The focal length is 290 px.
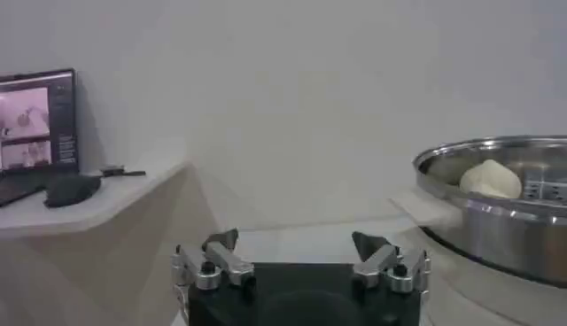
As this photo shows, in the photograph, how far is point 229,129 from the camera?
71.6cm

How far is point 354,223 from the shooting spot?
0.710 m

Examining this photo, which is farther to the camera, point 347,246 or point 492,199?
point 347,246

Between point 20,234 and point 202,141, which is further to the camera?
point 202,141

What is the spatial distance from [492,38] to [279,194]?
1.878 ft

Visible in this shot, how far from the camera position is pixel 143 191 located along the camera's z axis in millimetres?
528

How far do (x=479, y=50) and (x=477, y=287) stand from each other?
524 millimetres

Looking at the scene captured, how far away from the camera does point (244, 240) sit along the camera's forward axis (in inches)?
27.95

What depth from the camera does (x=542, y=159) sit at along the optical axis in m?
0.427

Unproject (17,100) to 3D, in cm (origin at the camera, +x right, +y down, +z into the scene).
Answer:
(-65.9, -15.7, 72.4)

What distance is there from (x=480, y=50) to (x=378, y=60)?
0.682ft

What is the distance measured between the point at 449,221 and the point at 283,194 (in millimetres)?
465

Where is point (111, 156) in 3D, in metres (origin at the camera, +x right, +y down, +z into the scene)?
(-0.447, -0.019, 0.761)

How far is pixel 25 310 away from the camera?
3.024ft

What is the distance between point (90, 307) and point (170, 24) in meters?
0.859

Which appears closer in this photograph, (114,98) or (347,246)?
(347,246)

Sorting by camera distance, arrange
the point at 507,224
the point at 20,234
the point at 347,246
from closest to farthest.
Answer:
1. the point at 507,224
2. the point at 20,234
3. the point at 347,246

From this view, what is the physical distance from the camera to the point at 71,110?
2.332 ft

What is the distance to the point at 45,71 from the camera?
73.1cm

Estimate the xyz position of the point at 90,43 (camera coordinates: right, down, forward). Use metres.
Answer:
(-0.467, -0.292, 0.709)

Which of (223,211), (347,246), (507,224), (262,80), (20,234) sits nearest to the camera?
(507,224)

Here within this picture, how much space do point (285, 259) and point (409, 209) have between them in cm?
34.3

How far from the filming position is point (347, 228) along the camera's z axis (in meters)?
0.687
